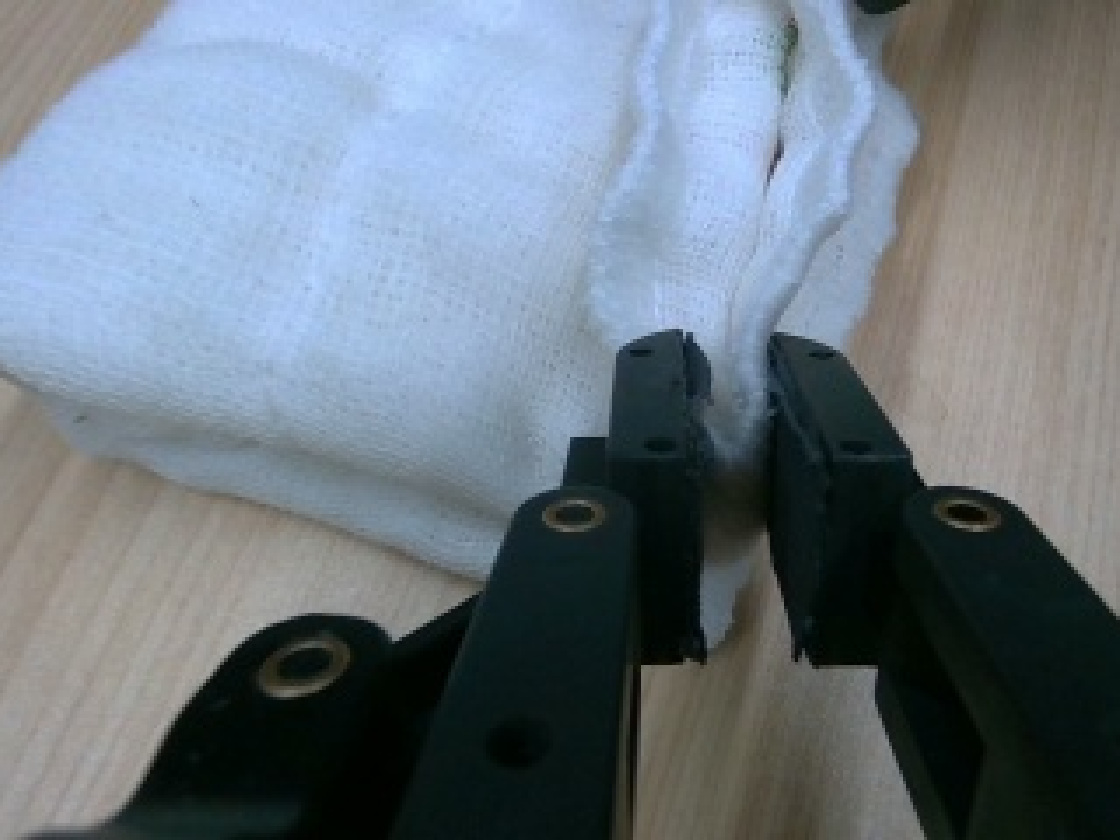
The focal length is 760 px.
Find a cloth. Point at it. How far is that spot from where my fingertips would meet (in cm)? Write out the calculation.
Where the fingertips would meet: at (705, 387), depth: about 10.8 cm
Cloth: at (309, 260), depth: about 9.5 cm
Ahead = object depth - fingertip depth = 9.5 - 10.8 = -1.3 cm
Right of the fingertips: about -5.0 cm
Down from the fingertips: about -1.5 cm
Total distance = sqrt(ahead^2 + right^2 + down^2) = sqrt((-1.3)^2 + (-5.0)^2 + (-1.5)^2) = 5.4 cm
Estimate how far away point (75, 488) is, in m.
0.126
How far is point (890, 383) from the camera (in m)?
0.133
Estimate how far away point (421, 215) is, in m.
0.097
